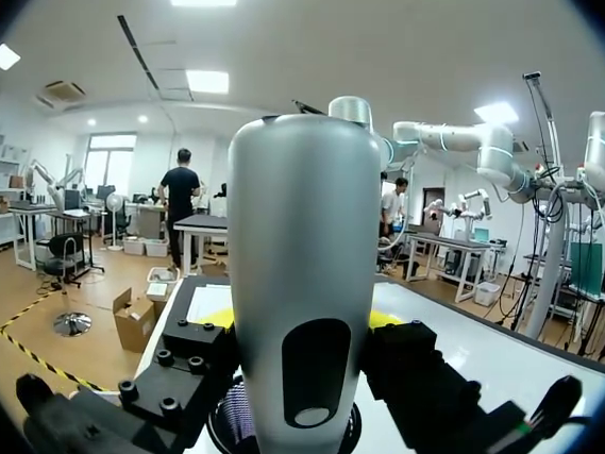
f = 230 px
The distance from the camera to point (275, 218) is 0.07 meters.
In this photo, of the probe at (303, 298) and point (214, 81), the one closer to the camera is the probe at (303, 298).
The distance from the camera to point (325, 279) is 0.07 meters.
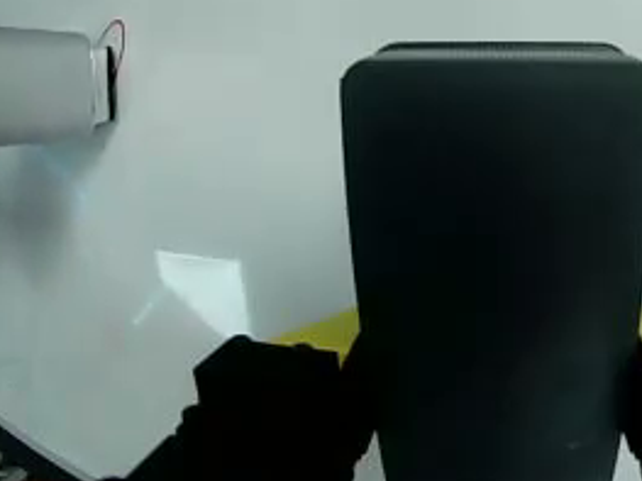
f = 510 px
The distance from the camera to the eraser at (501, 262) is 0.08 meters.
In this photo, of point (181, 306) and point (521, 360), the one closer to the camera is point (521, 360).
The distance from the camera to point (191, 262) is 0.25 meters.
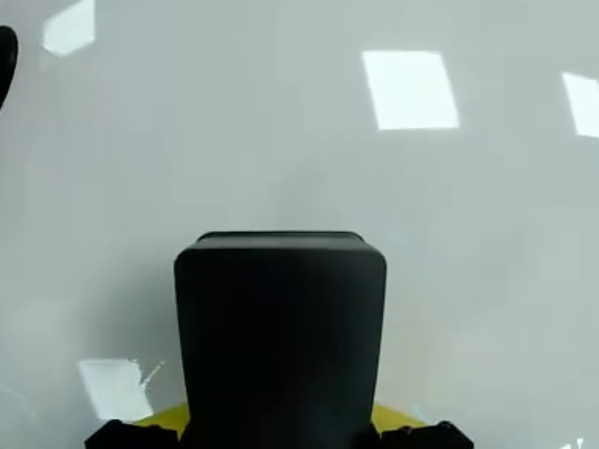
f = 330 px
The distance from the camera to point (229, 27) is 0.17 meters.
In this photo, of point (207, 35) and point (213, 268), the one closer to the camera is point (213, 268).
The distance from the camera to point (30, 147) is 0.16 meters.
